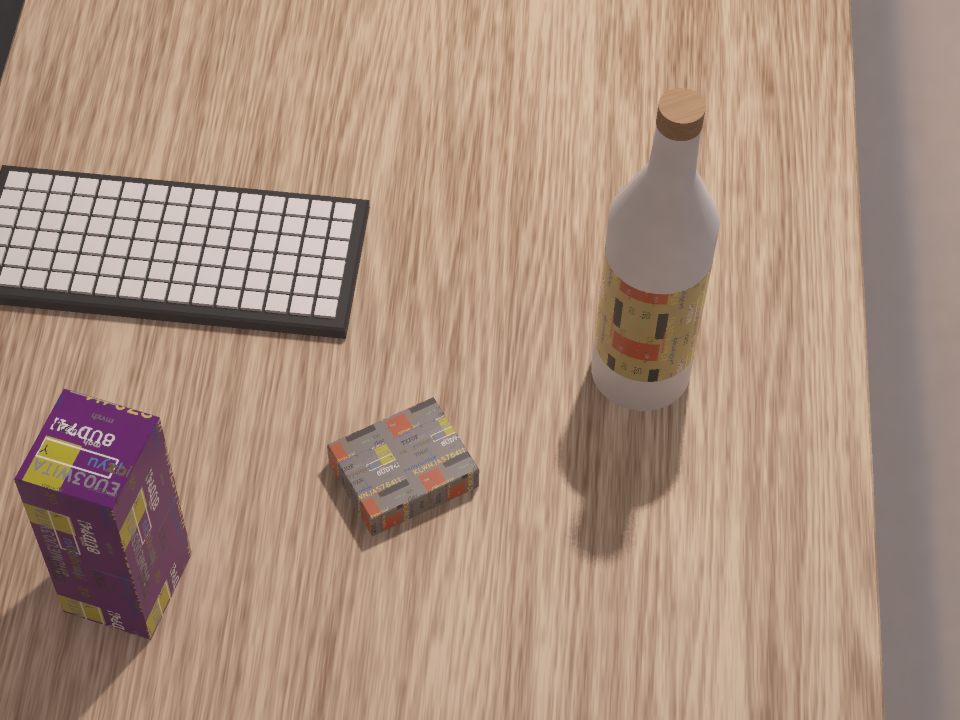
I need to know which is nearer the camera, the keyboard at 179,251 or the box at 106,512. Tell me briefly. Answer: Should be the box.
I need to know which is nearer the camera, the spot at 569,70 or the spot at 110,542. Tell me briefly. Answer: Should be the spot at 110,542.
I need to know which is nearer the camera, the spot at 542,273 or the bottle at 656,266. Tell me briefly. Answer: Should be the bottle at 656,266.
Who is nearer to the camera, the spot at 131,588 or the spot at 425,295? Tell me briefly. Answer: The spot at 131,588 is in front.
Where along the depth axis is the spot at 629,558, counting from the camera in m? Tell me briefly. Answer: That's 1.35 m.
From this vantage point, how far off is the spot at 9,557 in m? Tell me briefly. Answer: Estimated at 1.34 m.
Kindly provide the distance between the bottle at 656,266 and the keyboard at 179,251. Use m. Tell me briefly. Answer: 0.41 m or so.
